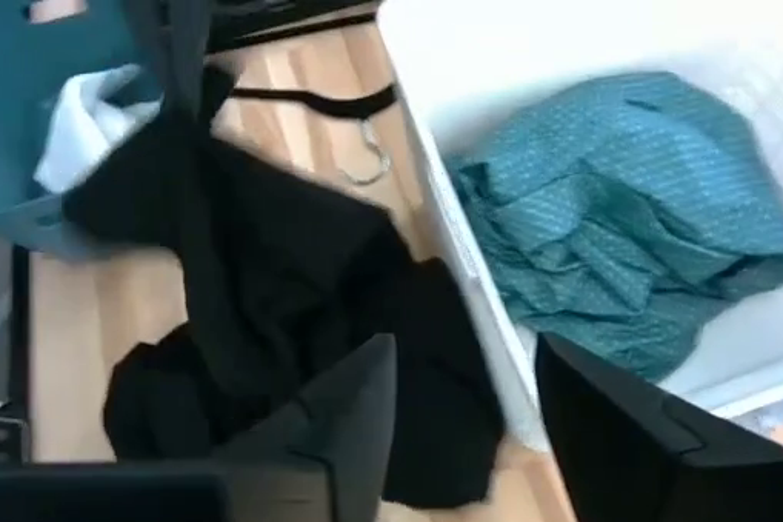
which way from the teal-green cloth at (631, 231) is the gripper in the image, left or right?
left
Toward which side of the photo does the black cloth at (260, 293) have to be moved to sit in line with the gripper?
right
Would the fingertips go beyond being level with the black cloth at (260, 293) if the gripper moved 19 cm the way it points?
No.
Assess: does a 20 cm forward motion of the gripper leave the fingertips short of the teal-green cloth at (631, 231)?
Yes.
